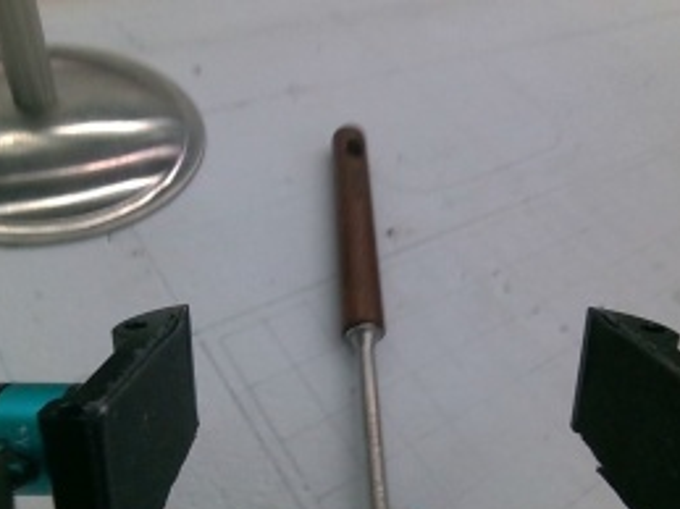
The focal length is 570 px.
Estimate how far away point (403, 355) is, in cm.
23.1
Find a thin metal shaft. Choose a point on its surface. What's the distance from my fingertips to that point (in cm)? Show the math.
Where the fingertips would meet: pixel (379, 352), depth: about 11.4 cm
Thin metal shaft: pixel (27, 59), depth: about 23.9 cm
Ahead = object depth - fingertip depth = 23.9 - 11.4 = 12.5 cm
Right of the fingertips: about -13.8 cm
Down from the fingertips: about -11.6 cm
Total distance = sqrt(ahead^2 + right^2 + down^2) = sqrt(12.5^2 + (-13.8)^2 + (-11.6)^2) = 21.9 cm
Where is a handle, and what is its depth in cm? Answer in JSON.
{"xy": [361, 276], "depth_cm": 23.3}
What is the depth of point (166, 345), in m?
0.087
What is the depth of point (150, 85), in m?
0.304
